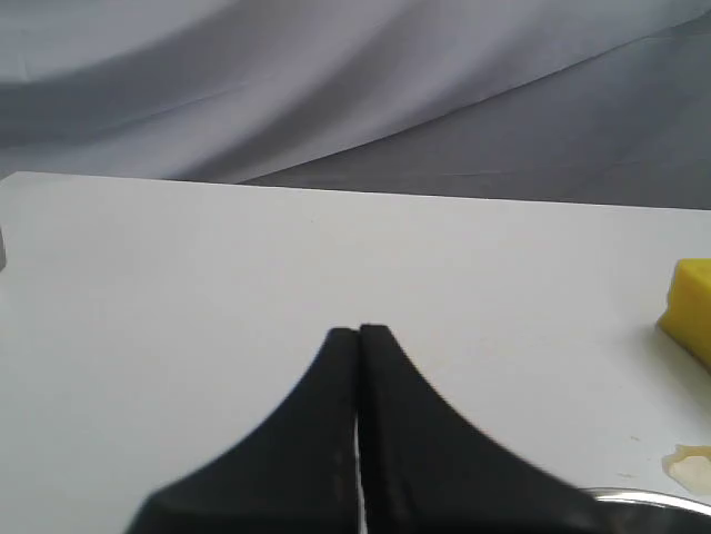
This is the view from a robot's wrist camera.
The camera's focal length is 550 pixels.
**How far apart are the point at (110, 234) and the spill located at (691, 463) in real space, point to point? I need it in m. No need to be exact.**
It comes to 0.54 m.

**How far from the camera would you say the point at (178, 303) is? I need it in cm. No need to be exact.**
I'd say 47 cm.

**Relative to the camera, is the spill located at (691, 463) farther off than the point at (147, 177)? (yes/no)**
no

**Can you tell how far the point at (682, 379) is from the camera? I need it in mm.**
Its depth is about 398 mm.

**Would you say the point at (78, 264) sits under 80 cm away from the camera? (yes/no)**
yes

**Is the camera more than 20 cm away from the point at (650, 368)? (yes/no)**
yes

